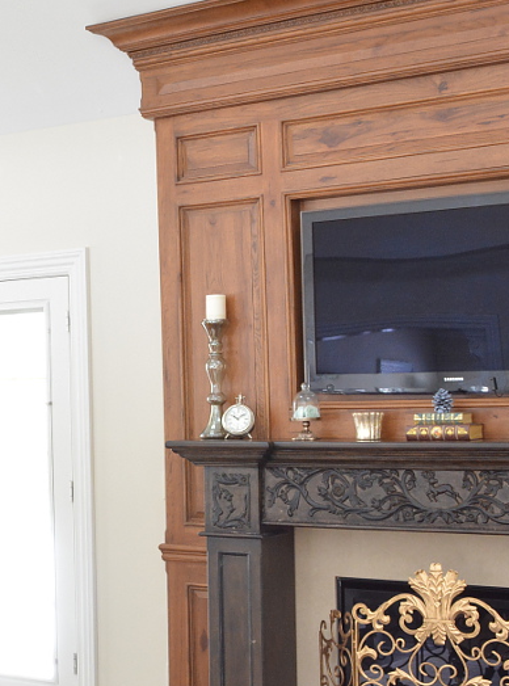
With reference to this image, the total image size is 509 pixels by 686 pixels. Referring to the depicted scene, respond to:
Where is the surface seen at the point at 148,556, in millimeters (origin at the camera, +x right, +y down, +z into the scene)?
(-461, 935, 4850)

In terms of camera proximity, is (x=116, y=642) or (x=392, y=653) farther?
(x=116, y=642)

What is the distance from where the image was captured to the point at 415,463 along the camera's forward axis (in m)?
3.73

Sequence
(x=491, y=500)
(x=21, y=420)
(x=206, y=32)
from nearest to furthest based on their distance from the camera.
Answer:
1. (x=491, y=500)
2. (x=206, y=32)
3. (x=21, y=420)

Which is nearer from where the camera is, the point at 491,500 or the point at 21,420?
the point at 491,500

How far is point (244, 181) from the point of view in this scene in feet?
14.0

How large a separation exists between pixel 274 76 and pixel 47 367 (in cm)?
185

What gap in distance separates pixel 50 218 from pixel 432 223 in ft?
6.83

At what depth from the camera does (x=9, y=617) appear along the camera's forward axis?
5.28m

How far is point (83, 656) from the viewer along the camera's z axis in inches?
197

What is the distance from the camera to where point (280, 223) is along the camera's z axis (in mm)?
4191

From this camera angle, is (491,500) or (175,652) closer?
(491,500)

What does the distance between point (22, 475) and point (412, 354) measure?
2241 mm

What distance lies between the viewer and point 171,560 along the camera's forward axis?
449cm

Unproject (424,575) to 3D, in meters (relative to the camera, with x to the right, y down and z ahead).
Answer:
(0.58, 0.79, 3.75)

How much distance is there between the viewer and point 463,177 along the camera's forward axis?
12.5ft

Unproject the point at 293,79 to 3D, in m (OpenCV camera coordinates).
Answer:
(0.15, -1.01, 4.13)

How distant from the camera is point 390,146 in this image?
13.0ft

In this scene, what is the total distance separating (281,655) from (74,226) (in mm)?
2182

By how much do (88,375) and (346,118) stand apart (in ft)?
5.78

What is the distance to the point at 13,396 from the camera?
209 inches

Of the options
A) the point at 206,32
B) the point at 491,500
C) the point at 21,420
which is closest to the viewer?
the point at 491,500

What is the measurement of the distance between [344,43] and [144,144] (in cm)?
122
